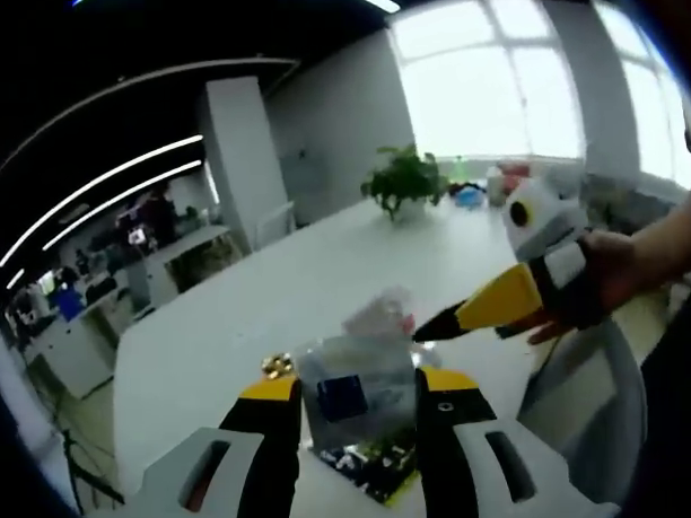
[INFO] depth to pixel (298, 184): 368 centimetres
[INFO] the potted plant at (402, 178) depth value: 93 centimetres
[INFO] farther item, pixel (278, 120) vs the white table at (253, 308): Pixel (278, 120)
[INFO] farther item, pixel (513, 388) vs pixel (440, 149): Pixel (440, 149)
[INFO] pixel (274, 289) distance to camera: 75 centimetres
[INFO] measured depth of pixel (313, 125): 301 centimetres
